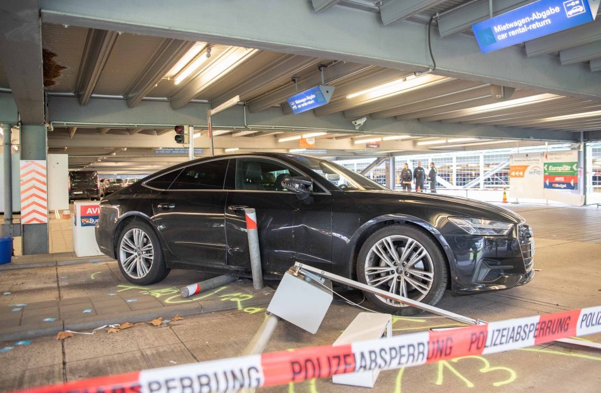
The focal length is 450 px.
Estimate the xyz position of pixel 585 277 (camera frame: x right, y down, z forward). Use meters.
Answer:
(3.60, 1.02, 5.61)

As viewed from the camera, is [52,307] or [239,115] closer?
[52,307]

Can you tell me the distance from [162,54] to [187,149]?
12.9 meters

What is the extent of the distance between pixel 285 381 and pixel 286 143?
18.9 m

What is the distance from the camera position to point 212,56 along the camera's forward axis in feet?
24.1

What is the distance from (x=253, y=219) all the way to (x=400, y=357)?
8.93 ft

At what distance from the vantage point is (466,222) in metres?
3.97

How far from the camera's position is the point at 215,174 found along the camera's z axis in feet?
17.2

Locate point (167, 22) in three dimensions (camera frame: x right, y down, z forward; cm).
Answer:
(-136, -179, 461)

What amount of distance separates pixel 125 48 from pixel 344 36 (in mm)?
3329

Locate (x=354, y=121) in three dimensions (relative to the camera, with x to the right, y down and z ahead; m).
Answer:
(1.61, -2.23, 13.22)

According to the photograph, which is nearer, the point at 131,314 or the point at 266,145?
the point at 131,314

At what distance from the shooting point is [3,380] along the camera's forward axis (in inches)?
115

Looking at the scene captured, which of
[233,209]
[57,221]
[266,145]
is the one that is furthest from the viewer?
[266,145]

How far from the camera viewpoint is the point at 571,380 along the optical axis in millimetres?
2834

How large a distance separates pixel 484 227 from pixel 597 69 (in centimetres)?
625

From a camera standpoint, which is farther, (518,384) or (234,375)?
(518,384)

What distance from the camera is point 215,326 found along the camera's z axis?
3.89m

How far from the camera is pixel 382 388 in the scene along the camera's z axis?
2.75 meters

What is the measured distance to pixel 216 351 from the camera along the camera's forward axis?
3.30m

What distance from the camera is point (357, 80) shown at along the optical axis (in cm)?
932

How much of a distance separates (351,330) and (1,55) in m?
4.18

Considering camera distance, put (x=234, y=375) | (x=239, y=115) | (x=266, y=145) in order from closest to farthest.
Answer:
(x=234, y=375) < (x=239, y=115) < (x=266, y=145)
